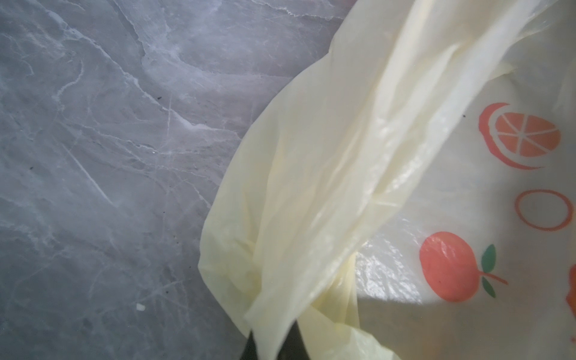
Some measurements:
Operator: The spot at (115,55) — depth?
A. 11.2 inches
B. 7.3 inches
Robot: B
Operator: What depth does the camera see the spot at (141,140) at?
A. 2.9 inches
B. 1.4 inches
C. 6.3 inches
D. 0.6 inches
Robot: C
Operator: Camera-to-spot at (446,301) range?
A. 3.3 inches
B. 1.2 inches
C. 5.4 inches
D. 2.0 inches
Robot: C
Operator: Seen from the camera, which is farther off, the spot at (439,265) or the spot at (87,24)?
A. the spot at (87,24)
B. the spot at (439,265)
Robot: A
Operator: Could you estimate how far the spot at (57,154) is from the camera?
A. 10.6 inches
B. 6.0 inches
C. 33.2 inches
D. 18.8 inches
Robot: B
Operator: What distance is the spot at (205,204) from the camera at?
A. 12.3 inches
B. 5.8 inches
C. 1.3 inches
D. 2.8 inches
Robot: B
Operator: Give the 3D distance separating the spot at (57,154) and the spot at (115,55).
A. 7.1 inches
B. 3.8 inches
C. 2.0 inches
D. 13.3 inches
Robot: B
